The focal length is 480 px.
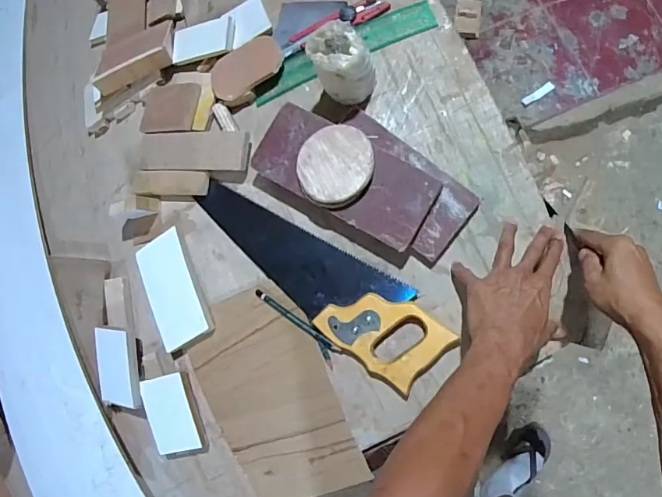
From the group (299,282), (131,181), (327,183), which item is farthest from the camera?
(131,181)

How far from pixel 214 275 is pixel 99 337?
0.212 metres

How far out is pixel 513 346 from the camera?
40.4 centimetres

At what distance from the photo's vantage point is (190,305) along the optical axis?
24.05 inches

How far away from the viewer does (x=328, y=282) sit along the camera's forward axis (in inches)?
22.94

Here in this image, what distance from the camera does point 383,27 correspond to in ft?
1.963

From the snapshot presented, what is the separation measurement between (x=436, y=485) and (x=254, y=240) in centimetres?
40.7

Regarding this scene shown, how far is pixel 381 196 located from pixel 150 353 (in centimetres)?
39.1

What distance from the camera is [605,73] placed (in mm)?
1053

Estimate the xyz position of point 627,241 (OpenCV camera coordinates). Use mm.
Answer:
(286, -12, 406)

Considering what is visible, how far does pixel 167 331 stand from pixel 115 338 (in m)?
0.085

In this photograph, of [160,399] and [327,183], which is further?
[160,399]

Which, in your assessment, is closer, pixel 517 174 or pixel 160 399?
pixel 517 174

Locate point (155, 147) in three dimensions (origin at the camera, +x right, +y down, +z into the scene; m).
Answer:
(-0.264, -0.144, 0.655)

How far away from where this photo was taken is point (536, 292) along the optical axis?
1.496 ft

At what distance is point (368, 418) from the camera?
56.7cm

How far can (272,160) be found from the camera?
58.2 cm

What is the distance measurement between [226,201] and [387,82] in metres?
0.255

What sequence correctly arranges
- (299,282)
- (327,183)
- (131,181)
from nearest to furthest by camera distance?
(327,183), (299,282), (131,181)

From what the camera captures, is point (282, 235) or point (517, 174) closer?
point (517, 174)

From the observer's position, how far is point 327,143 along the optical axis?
0.546 meters

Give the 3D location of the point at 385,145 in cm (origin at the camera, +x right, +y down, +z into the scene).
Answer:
(6.0, -12.1, 55.8)

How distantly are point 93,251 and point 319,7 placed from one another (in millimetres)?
468
